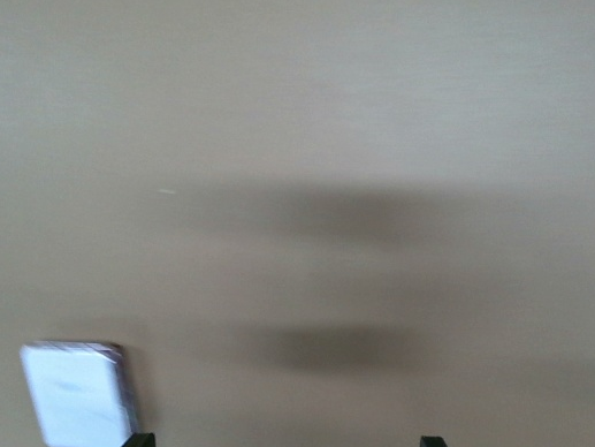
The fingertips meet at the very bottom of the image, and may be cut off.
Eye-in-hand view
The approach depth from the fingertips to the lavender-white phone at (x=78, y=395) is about 16.9 centimeters.
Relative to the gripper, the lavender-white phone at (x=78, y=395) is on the left.
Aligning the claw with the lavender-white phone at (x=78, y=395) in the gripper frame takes 17.1 centimeters left and 4.3 centimeters down.
